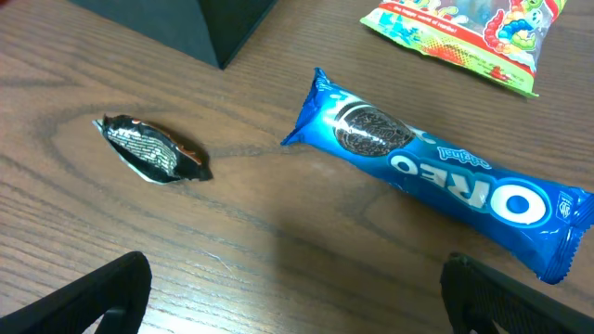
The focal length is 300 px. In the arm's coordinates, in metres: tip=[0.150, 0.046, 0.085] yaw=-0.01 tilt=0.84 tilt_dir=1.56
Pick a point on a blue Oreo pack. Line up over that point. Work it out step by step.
Blue Oreo pack: at (533, 212)
Where the gripper would land: (293, 286)
Error right in the picture ≈ 0.129 m
Error up in the picture ≈ 0.035 m
Picture right, in the arm's axes = (cos(yaw), sin(yaw)) = (cos(-0.01), sin(-0.01)) = (1.000, -0.010)
Picture up, in the arm's axes = (-sin(yaw), cos(yaw)) = (0.010, 1.000)
Move = error right × picture right + error up × picture up = 0.129 × (1.000, -0.010) + 0.035 × (0.010, 1.000) = (0.129, 0.034) m
Goal = tip + move = (0.150, 0.046) + (0.129, 0.034) = (0.279, 0.080) m
Length of the move = √(0.129² + 0.034²) = 0.133 m
Already lined up (within 0.02 m)? 0.133 ≥ 0.02, so no
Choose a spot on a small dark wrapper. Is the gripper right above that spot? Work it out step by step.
Small dark wrapper: at (158, 158)
Where the gripper would land: (293, 286)
Error right in the picture ≈ -0.086 m
Error up in the picture ≈ 0.073 m
Picture right, in the arm's axes = (cos(yaw), sin(yaw)) = (cos(-0.01), sin(-0.01)) = (1.000, -0.010)
Picture up, in the arm's axes = (-sin(yaw), cos(yaw)) = (0.010, 1.000)
Move = error right × picture right + error up × picture up = -0.086 × (1.000, -0.010) + 0.073 × (0.010, 1.000) = (-0.085, 0.074) m
Goal = tip + move = (0.150, 0.046) + (-0.085, 0.074) = (0.065, 0.120) m
Length of the move = √((-0.085)² + 0.074²) = 0.113 m
Lined up (within 0.02 m)? 0.113 ≥ 0.02, so no
